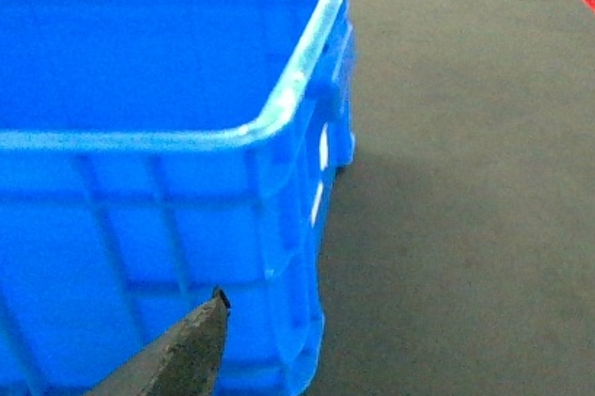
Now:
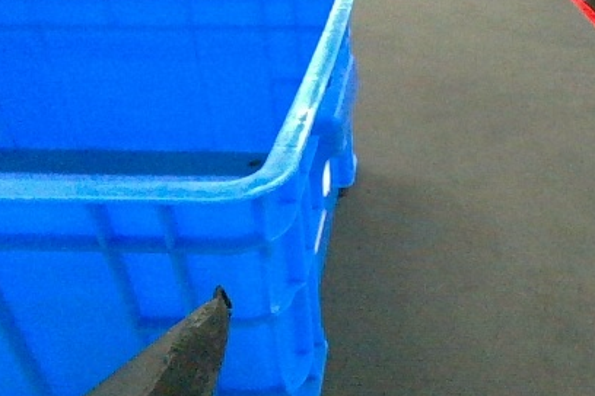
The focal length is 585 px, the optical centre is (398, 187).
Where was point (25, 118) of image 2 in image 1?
[16, 96]
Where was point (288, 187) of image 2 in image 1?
[282, 144]
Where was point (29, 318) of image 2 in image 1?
[13, 281]
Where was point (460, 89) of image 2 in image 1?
[460, 73]
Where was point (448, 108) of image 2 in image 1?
[448, 91]
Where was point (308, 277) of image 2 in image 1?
[304, 243]
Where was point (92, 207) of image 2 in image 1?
[76, 159]
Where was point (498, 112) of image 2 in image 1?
[498, 95]
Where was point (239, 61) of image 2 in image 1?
[235, 37]
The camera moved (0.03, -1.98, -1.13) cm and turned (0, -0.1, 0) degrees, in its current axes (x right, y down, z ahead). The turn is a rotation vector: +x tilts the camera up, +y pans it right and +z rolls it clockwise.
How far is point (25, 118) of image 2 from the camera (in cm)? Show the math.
In image 1: (16, 96)
Lens distortion: small
With the camera's turn undone = (16, 96) rotated by (0, 0.1, 0) degrees = (17, 96)
Disparity in y = 96 − 118 = -22 px
Pixels from centre = 96 − 187 = -91 px
Depth = (focal length × move down − pixels from centre × move ahead) / disparity = (585 × (-1.98) − (-91) × (-1.13)) / (-22) = (-1158.3 − 102.83) / (-22) = -1261.13 / (-22) = 57.3 cm
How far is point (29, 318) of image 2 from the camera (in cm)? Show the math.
In image 1: (13, 281)
Lens distortion: small
With the camera's turn undone = (13, 281) rotated by (0, 0.1, 0) degrees = (14, 281)
Disparity in y = 281 − 318 = -37 px
Pixels from centre = 281 − 187 = 94 px
Depth = (focal length × move down − pixels from centre × move ahead) / disparity = (585 × (-1.98) − 94 × (-1.13)) / (-37) = (-1158.3 − (-106.22)) / (-37) = -1052.08 / (-37) = 28.4 cm
